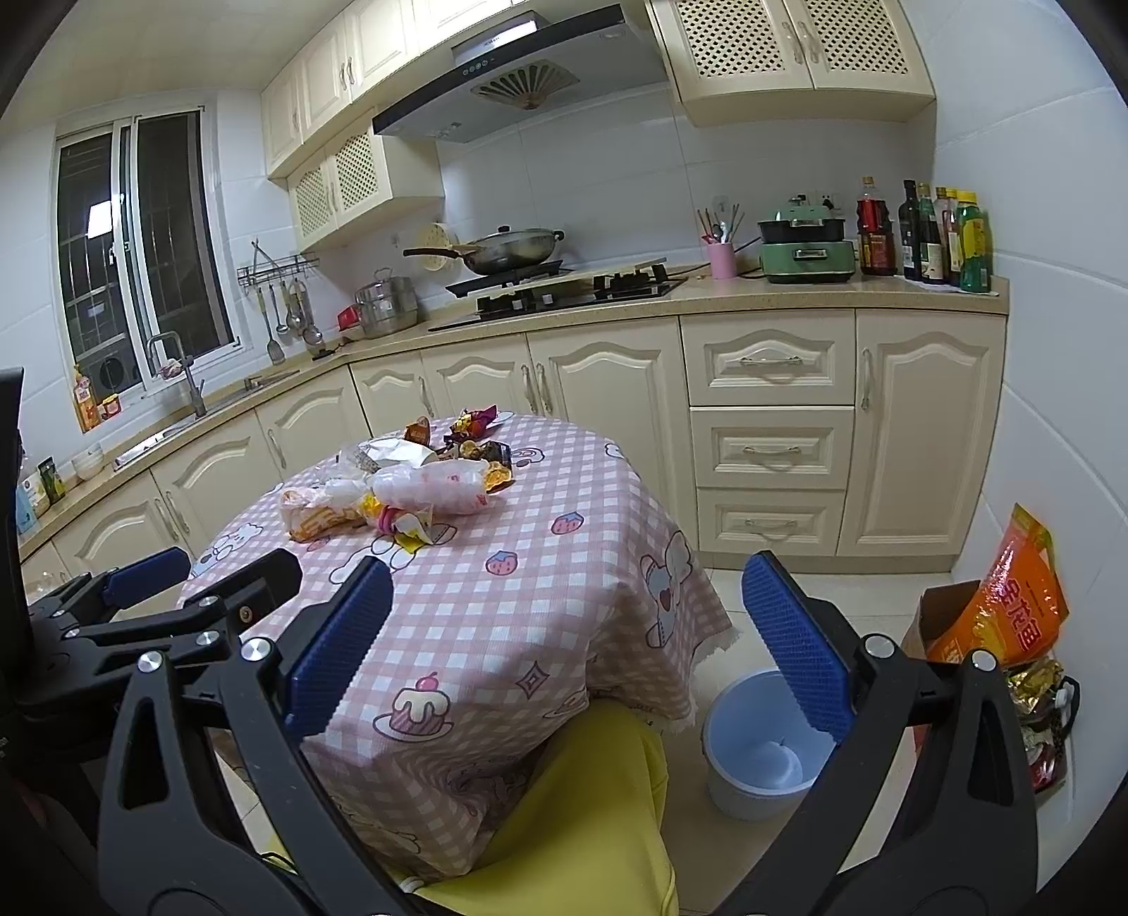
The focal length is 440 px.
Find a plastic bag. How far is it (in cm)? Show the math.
Pixel: (452, 487)
Edge pixels: (427, 463), (427, 509)
Size in the image = 509 − 463 = 46 px
Physical size ≈ 4.1 cm
Distance = focal length × physical size ÷ size in the image = 440 × 4.1 ÷ 46 = 39.2 cm
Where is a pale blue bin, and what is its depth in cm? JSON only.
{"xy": [765, 755], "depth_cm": 61.5}
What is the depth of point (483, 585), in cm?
30.9
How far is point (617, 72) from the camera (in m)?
1.036
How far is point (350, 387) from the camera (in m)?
1.499
